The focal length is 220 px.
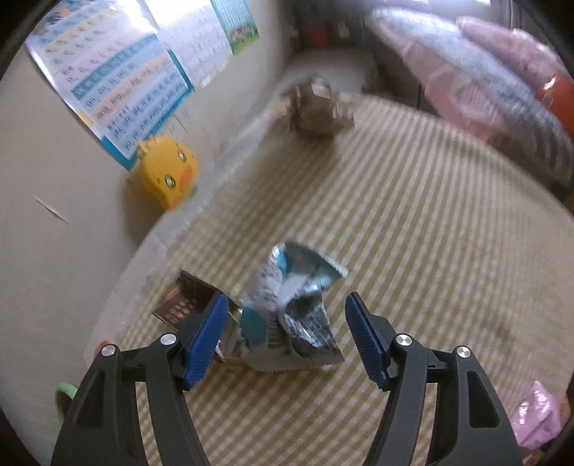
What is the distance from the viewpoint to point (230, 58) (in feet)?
2.374

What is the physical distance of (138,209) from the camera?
1.587ft

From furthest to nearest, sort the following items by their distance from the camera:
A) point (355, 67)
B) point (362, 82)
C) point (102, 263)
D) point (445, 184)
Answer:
1. point (355, 67)
2. point (362, 82)
3. point (102, 263)
4. point (445, 184)

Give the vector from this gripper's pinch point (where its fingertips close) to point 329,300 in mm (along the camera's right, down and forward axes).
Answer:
(31, 9, 26)

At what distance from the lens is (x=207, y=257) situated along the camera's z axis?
0.198 metres

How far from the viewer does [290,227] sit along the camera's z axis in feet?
0.624

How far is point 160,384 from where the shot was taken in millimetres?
49

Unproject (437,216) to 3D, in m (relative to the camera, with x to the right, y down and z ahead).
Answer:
(0.132, -0.022, 0.161)

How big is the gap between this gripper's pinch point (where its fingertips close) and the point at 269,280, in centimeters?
1.5

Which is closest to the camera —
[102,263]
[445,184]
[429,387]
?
[429,387]

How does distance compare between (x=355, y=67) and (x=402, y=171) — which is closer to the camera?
(x=402, y=171)

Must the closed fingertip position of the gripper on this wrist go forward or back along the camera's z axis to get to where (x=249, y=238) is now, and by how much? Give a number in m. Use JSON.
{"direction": "forward", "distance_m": 0.065}

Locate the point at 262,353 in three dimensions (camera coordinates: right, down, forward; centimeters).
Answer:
(-1.5, 6.9, 12.4)

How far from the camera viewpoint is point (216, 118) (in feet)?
2.417

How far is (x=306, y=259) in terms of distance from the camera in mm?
141

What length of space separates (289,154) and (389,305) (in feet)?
0.590

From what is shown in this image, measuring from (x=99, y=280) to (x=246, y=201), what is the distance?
0.453 meters

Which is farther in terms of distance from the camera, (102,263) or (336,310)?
(102,263)

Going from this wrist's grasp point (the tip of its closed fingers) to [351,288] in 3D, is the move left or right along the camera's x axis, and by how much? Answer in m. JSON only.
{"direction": "right", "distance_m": 0.048}

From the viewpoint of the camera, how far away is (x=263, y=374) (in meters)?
0.143

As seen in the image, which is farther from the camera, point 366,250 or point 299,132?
point 299,132

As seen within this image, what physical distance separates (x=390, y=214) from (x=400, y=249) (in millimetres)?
32

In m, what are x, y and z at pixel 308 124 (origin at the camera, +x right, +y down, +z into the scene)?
(0.022, -0.119, 0.201)

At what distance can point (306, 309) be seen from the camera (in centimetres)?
12.5

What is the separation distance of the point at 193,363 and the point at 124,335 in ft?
0.659

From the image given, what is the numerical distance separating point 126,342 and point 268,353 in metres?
0.184

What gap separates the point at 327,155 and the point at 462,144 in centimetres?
17.3
